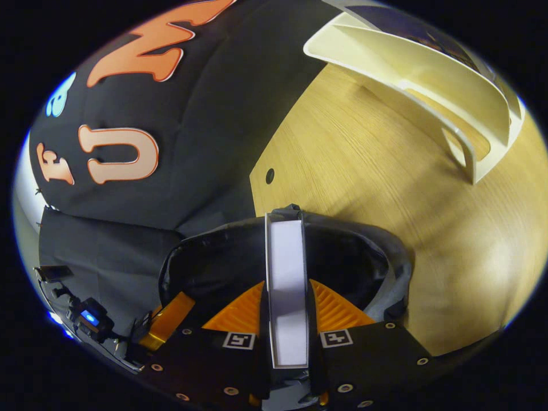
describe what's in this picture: A fisheye view past a black and orange gripper with a pale rectangular item between its jaws, facing a wood-grain surface, a cream plastic piece and black material with colorful letters.
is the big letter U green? No, it's orange
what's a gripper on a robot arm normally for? Grasping and holding objects
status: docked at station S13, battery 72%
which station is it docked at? Station S13
How long would a straight line from the wooden table at (371, 165) to the point at (288, 274) be in millimetres? Leave out the unit. 249
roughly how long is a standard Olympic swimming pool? An Olympic swimming pool is 50 meters long.
